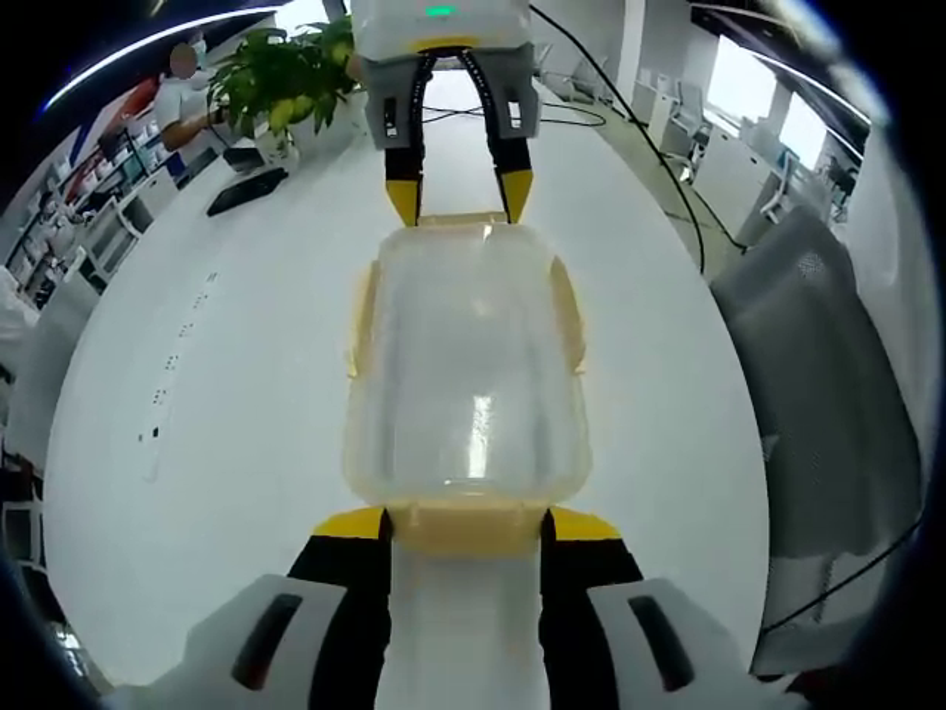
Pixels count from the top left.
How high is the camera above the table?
It's 197 mm up.

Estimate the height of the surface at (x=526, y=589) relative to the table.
Its height is 0 mm.

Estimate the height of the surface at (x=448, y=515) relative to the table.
Its height is 73 mm.

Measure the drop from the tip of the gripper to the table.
The drop is 64 mm.

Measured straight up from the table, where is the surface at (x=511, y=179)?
Its height is 106 mm.

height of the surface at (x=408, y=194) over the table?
It's 97 mm up.

